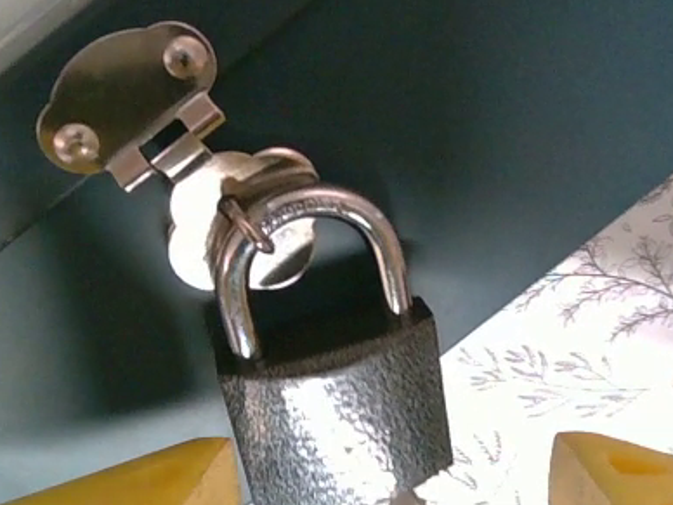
sensor-to-spot at x=19, y=151 distance:
8cm
depth to the spot at x=512, y=406:
30cm
farther target (the spot at x=250, y=169, the spot at x=597, y=379):
The spot at x=597, y=379
camera range to the spot at x=16, y=231:
8cm
distance from camera to the spot at x=77, y=452:
10cm
the spot at x=16, y=231 ↔ the spot at x=250, y=169 distance:
3cm
the spot at x=245, y=342 camera range:
9cm
